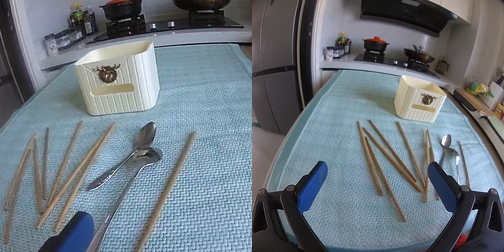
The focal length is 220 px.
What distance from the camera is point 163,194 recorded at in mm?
273

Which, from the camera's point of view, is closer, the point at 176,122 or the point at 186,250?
the point at 186,250

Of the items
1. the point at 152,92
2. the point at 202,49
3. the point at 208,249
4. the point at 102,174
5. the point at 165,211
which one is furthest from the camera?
the point at 202,49

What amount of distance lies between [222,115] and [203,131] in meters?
0.063

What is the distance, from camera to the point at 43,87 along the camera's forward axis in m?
0.825

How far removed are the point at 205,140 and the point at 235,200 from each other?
0.129m

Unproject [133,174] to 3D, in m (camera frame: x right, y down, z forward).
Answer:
(0.010, 0.068, 0.302)

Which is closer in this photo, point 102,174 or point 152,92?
point 102,174

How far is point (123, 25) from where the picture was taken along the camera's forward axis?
3.636 feet

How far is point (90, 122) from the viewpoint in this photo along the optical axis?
1.595 feet

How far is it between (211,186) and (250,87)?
0.317 m

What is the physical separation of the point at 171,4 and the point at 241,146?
127.2 cm

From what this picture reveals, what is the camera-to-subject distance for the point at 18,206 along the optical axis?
322 millimetres

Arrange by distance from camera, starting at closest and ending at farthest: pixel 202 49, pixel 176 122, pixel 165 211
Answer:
pixel 165 211 → pixel 176 122 → pixel 202 49

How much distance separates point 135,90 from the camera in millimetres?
444

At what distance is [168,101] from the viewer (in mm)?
481

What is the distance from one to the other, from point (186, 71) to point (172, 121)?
0.278 m

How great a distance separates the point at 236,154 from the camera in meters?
0.295

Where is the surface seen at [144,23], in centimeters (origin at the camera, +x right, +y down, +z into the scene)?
(7.3, -59.2, 116.7)

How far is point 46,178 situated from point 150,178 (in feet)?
0.623

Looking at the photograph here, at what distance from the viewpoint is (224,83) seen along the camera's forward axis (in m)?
0.478

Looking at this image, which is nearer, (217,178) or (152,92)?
(217,178)

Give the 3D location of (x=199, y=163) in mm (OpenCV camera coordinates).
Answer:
(106, 55, 304)
